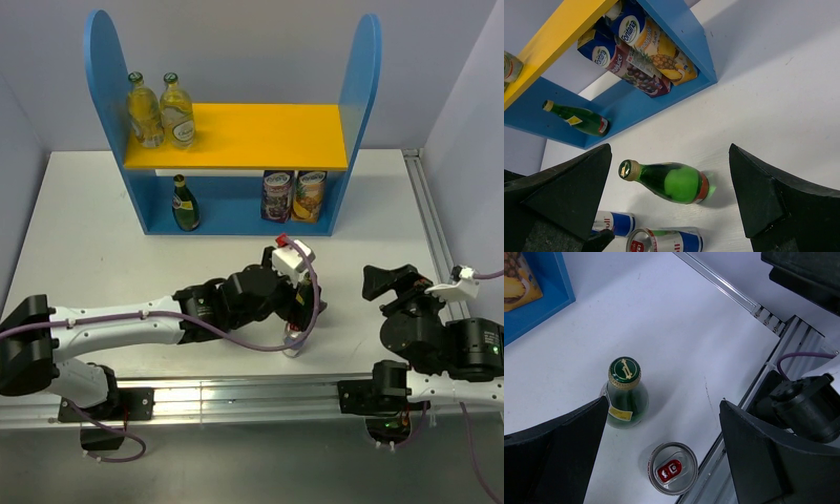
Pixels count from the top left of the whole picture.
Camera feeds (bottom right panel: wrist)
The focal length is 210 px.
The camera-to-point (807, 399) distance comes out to twenty-six centimetres.
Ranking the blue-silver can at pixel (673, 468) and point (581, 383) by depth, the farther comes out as point (581, 383).
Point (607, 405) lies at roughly fifteen centimetres from the camera.
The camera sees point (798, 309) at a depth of fifty centimetres.
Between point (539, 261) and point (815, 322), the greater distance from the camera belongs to point (815, 322).
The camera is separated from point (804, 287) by nineteen centimetres.
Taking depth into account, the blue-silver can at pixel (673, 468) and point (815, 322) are fifty-one centimetres apart.
